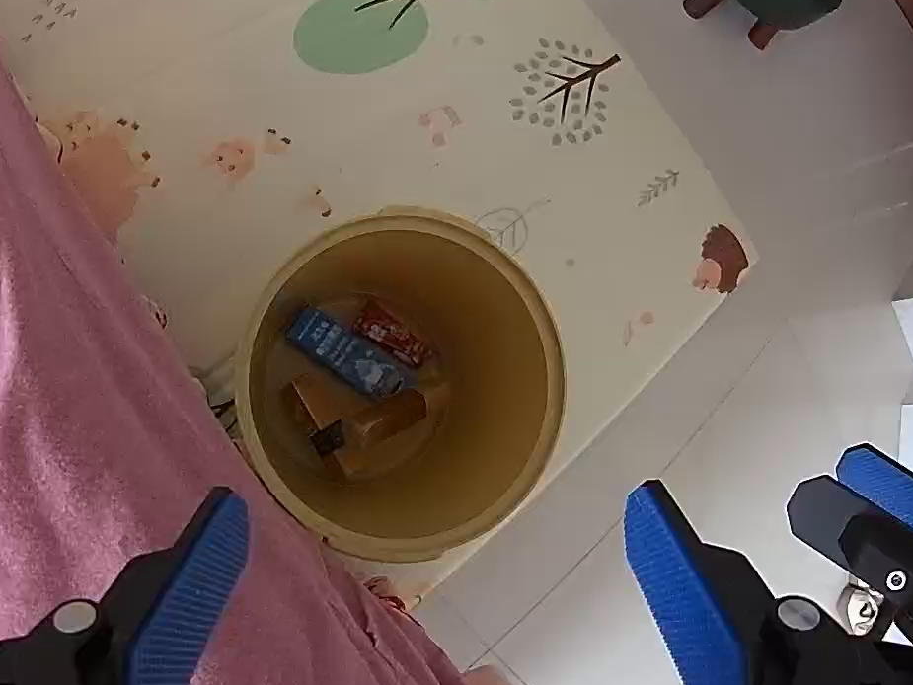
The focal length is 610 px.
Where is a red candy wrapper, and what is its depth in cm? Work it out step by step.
Position in the image: (382, 326)
Edge pixels: (360, 313), (427, 358)
Size in the image = sqrt((427 - 360)^2 + (358 - 313)^2) = 81 px
Actual size ≈ 10.1 cm
Depth = focal length * actual size / size in the image = 610 * 10.1 / 81 = 76.1 cm
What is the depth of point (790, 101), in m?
1.120
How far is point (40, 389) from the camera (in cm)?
19.4
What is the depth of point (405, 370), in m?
0.727
